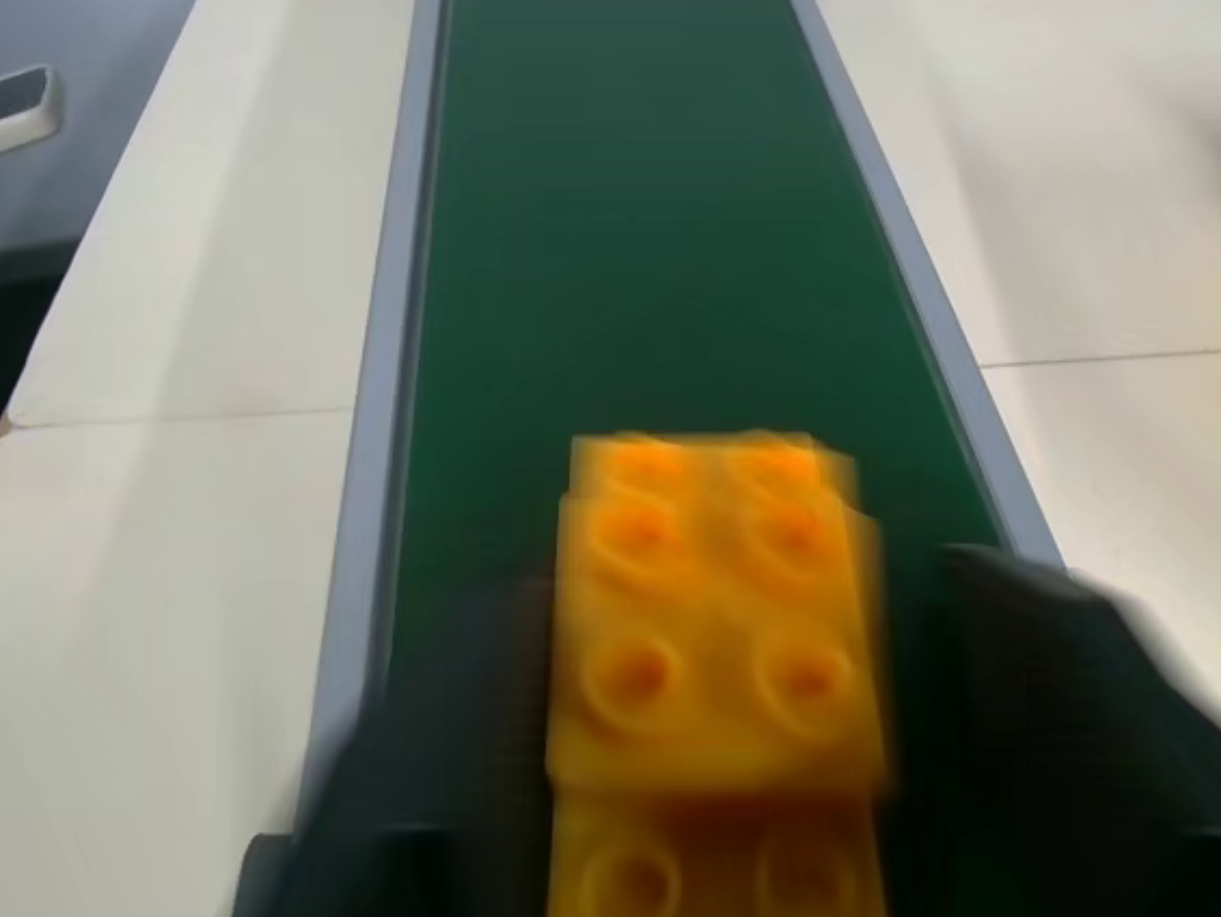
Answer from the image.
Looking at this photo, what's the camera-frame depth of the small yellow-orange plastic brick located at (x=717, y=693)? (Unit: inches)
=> 3.3
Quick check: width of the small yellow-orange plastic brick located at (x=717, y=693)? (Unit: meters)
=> 0.033
